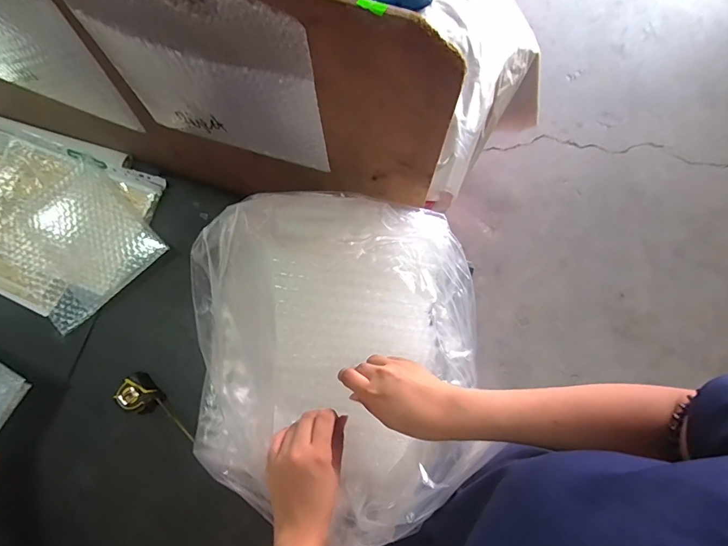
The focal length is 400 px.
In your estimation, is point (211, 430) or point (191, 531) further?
point (191, 531)

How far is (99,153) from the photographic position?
2.495 ft

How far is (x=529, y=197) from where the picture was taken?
147.7 cm

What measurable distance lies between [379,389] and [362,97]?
0.932ft

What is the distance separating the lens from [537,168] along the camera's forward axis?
1494mm

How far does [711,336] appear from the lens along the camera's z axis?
1339mm

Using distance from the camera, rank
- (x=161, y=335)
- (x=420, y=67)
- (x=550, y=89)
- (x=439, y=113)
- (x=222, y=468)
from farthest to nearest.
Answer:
(x=550, y=89)
(x=161, y=335)
(x=222, y=468)
(x=439, y=113)
(x=420, y=67)

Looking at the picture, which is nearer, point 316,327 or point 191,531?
point 316,327

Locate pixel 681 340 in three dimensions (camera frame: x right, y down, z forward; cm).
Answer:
(109.9, 23.6, 134.1)

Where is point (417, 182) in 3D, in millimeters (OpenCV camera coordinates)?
(70, -115, 518)

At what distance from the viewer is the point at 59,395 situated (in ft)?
2.156

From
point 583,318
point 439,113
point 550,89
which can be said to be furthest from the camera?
point 550,89

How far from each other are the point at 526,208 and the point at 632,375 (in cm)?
67.7

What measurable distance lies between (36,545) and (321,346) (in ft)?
1.925

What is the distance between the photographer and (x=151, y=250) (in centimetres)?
72.0

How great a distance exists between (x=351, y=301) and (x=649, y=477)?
13.26 inches

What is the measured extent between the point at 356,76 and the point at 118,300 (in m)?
0.603

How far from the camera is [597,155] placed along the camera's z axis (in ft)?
4.935

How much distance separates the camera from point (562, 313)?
54.34 inches

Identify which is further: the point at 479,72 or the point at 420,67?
the point at 479,72

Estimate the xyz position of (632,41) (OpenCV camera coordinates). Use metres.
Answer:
(1.099, -0.940, 1.651)

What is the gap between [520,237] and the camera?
1.455 meters

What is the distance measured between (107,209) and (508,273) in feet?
3.957
